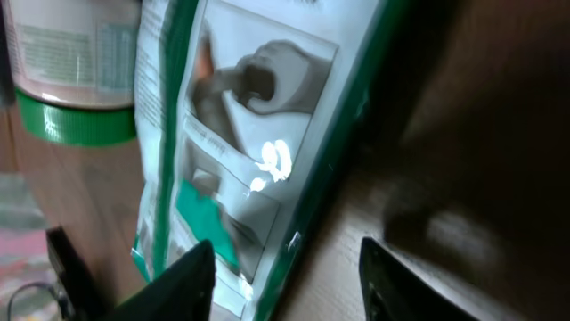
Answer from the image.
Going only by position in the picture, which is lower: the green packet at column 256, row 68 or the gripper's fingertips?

The gripper's fingertips

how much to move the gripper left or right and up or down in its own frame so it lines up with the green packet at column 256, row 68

Left by 0.7 centimeters, up by 6.0 centimeters

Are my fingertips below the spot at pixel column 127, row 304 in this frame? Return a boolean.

False

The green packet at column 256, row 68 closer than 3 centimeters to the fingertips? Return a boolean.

False

